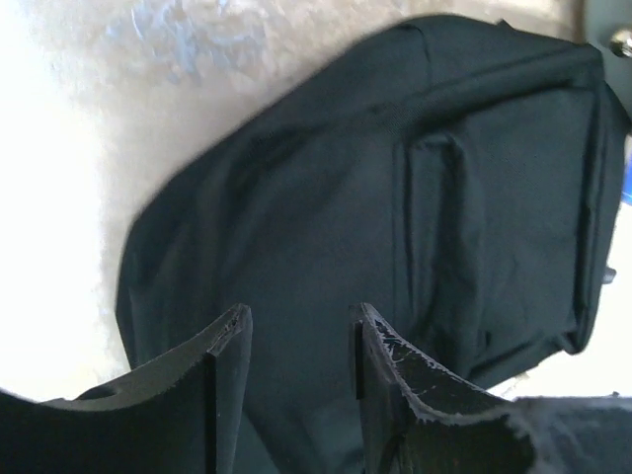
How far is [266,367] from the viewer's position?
276mm

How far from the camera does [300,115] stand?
0.239 metres

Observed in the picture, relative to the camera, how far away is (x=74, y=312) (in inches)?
9.67

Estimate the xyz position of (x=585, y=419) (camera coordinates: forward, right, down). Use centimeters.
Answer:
(3.2, 2.1, 1.4)

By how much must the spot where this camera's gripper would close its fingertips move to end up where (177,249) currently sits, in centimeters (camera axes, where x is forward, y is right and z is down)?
(8.8, -7.3, -2.0)

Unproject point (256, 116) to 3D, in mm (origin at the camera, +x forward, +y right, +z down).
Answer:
(243, -34, -69)

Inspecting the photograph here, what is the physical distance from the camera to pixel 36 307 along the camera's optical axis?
9.24 inches

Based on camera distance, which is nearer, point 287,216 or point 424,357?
point 424,357

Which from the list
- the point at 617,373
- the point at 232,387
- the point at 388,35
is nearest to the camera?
the point at 232,387

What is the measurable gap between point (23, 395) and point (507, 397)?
0.550 m

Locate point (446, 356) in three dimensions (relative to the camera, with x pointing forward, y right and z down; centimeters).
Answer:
(34.3, 10.7, 9.8)

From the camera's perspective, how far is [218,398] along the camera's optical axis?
0.331 feet

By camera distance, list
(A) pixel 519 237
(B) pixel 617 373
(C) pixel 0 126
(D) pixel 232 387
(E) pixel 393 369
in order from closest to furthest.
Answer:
(E) pixel 393 369 < (D) pixel 232 387 < (C) pixel 0 126 < (A) pixel 519 237 < (B) pixel 617 373

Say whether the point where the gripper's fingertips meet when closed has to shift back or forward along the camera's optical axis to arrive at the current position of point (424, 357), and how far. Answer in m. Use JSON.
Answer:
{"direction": "back", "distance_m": 0.052}

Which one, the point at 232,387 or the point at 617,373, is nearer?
the point at 232,387

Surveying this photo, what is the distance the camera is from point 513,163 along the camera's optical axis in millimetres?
307

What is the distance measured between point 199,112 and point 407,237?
0.502ft

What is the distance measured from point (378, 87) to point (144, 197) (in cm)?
14.8

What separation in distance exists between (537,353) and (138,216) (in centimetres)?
37.6

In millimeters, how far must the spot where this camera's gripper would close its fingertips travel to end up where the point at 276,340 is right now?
132

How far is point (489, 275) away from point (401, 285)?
91 millimetres

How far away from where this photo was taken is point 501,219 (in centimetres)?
32.0

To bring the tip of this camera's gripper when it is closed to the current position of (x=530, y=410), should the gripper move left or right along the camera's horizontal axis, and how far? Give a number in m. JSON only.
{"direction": "right", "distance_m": 0.020}

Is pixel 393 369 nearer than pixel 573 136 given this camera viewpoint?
Yes

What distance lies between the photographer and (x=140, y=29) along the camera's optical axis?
0.691 ft

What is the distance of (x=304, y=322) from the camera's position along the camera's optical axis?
276mm

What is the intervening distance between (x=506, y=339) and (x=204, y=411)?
13.87 inches
